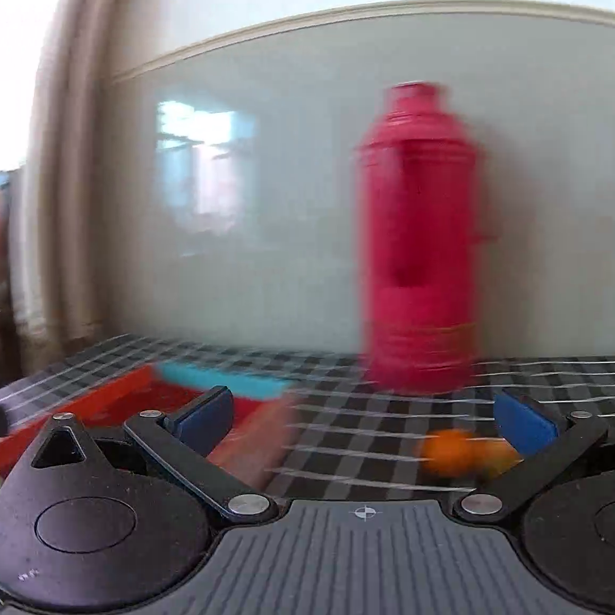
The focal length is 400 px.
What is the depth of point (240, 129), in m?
0.588
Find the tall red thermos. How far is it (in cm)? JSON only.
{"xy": [419, 246], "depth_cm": 40.7}
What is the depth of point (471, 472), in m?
0.284
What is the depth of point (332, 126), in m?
0.557
